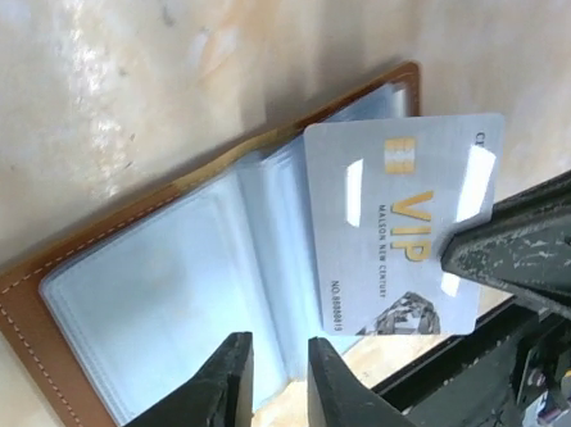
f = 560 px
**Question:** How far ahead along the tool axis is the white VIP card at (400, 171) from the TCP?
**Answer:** That'd be 4.8 cm.

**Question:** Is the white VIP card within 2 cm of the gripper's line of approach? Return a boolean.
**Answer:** false

